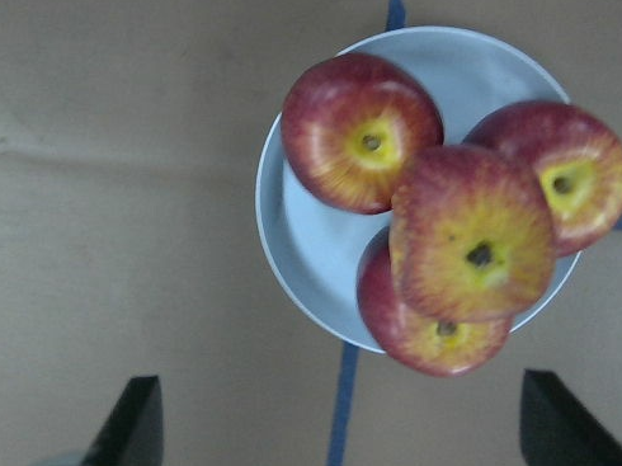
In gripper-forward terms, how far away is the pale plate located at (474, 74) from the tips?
~17.5 centimeters

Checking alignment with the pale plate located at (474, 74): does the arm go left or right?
right

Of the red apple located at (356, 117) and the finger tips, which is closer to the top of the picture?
the red apple located at (356, 117)

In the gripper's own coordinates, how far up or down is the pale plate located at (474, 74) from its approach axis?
9.4 centimeters up

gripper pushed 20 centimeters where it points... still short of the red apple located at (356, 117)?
no

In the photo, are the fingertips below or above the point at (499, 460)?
above

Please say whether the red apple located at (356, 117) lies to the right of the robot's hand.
yes

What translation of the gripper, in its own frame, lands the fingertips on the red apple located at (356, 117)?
1.5 centimeters right; 7.2 centimeters up; 10.9 centimeters forward

